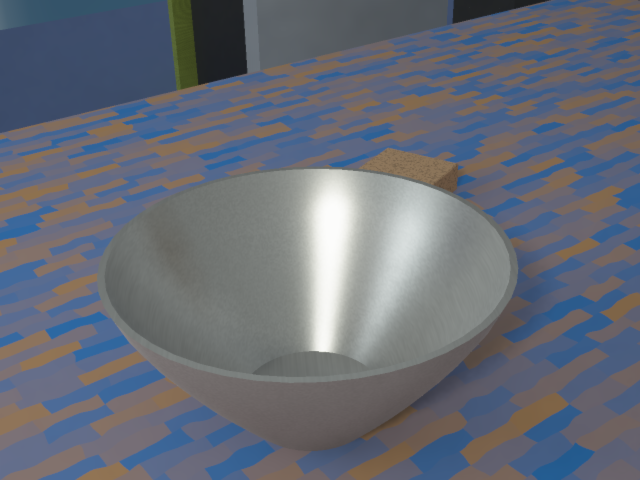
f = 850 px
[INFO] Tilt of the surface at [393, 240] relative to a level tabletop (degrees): 58 deg
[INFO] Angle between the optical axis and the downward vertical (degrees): 61 deg
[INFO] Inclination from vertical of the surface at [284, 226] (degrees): 32 deg
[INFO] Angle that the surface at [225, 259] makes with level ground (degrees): 56 deg
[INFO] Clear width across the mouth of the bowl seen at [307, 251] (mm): 202 mm
